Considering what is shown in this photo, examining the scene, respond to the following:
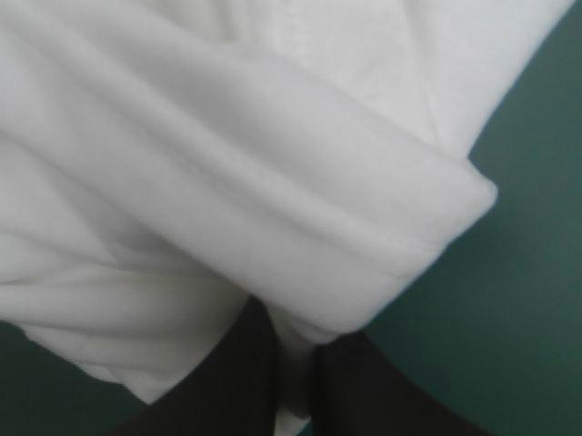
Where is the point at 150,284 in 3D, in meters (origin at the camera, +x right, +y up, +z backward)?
(-0.033, -0.021, -0.107)

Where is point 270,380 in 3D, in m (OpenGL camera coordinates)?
(-0.004, -0.033, -0.082)

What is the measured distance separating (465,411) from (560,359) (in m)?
0.032

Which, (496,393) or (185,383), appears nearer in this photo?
(185,383)

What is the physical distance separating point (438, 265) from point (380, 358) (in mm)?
53

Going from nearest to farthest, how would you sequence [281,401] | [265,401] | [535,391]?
[265,401]
[281,401]
[535,391]

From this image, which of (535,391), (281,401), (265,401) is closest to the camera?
(265,401)

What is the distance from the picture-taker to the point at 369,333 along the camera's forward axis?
13.6 centimetres

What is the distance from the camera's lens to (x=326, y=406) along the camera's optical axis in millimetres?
73

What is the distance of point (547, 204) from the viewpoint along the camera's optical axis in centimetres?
12.2

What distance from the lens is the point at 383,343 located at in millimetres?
136

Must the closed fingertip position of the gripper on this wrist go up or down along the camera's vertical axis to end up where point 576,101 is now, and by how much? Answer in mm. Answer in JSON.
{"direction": "up", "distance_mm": 56}

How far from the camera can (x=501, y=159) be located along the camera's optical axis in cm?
11.9

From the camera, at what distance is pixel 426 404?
0.068 meters

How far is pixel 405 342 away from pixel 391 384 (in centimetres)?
6.5

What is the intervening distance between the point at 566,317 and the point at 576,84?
6.3 centimetres

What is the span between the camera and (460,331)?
5.19 inches

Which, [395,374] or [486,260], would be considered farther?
[486,260]

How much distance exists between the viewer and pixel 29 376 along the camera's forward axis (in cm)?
15.2

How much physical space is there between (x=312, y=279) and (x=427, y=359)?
68mm

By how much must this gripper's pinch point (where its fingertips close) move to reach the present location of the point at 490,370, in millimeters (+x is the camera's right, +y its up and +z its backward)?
(58, -19, -11)

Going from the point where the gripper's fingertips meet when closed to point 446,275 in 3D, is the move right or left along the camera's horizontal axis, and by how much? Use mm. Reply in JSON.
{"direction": "right", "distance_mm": 43}

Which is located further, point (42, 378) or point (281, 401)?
point (42, 378)

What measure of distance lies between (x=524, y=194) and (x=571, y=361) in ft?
0.169

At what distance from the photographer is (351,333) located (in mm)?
91

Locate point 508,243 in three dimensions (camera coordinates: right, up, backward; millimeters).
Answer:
(60, -13, -124)

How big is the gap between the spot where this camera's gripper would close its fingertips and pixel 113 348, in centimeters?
4.7
